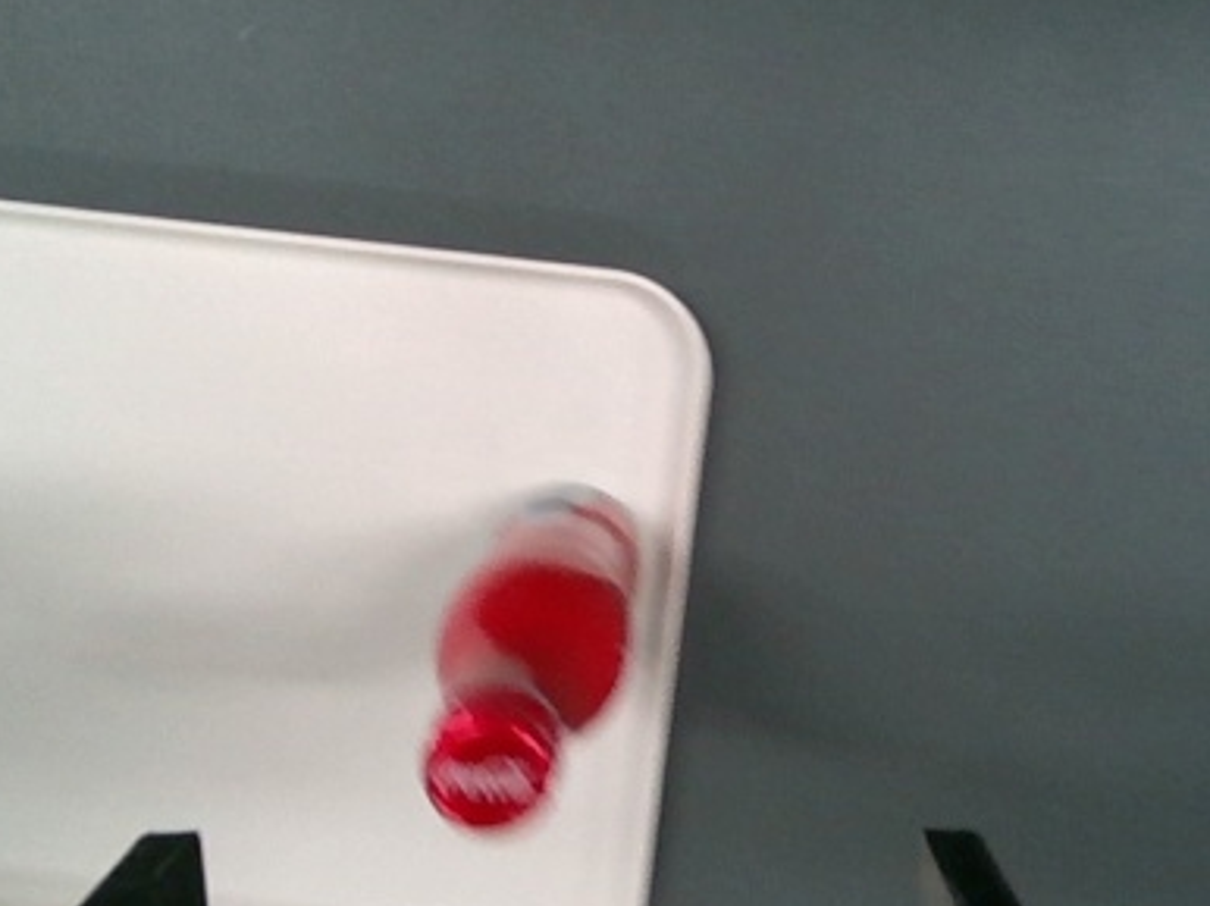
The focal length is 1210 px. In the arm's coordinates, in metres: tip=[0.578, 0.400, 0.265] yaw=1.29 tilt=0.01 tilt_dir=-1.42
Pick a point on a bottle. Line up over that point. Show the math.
Bottle: pixel (537, 625)
Where the gripper would land: (610, 486)
Offset right in the picture: about -0.015 m
Offset up in the picture: about -0.013 m
Picture right, in the arm's axes = (cos(yaw), sin(yaw)) = (cos(1.29), sin(1.29)) = (0.277, 0.961)
Picture up, in the arm's axes = (-sin(yaw), cos(yaw)) = (-0.961, 0.277)
Move = offset right * picture right + offset up * picture up = -0.015 * (0.277, 0.961) + (-0.013) * (-0.961, 0.277) = (0.008, -0.018) m
Goal = tip + move = (0.578, 0.400) + (0.008, -0.018) = (0.586, 0.382) m
Distance to move = sqrt(0.008^2 + (-0.018)^2) = 0.01970 m
Lined up before the move (within 0.02 m)? 0.01970 < 0.02, so yes
